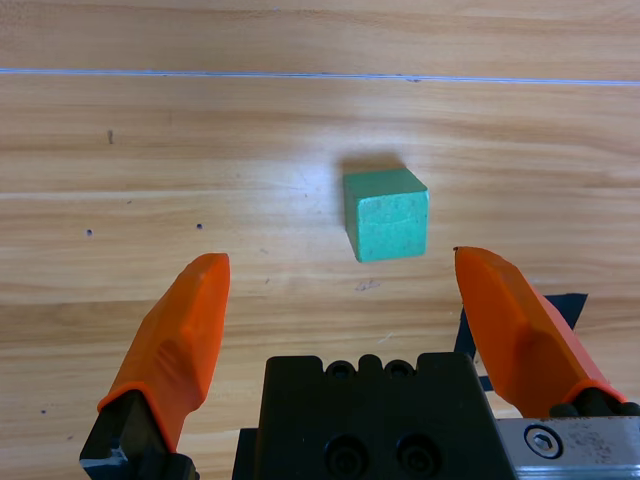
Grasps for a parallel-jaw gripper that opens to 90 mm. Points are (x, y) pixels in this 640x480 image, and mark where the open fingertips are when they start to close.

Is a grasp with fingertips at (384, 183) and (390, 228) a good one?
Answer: No

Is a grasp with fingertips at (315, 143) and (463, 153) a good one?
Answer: No

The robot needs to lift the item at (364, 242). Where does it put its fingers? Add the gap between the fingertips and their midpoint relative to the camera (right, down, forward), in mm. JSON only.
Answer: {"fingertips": [[308, 208], [444, 219]], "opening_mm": 88, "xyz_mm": [37, -18, 245]}

